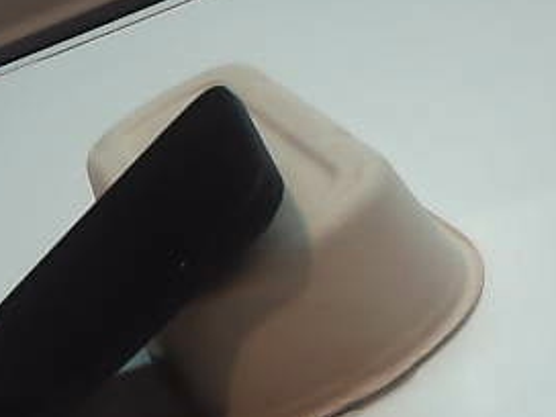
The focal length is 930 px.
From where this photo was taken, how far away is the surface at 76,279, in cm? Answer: 29.5
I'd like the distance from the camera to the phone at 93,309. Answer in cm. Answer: 28.1
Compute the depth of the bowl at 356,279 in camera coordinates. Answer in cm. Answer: 28.1
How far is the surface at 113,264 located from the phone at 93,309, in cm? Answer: 1.5
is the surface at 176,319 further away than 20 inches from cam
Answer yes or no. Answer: no
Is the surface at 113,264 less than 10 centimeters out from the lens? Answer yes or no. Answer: no
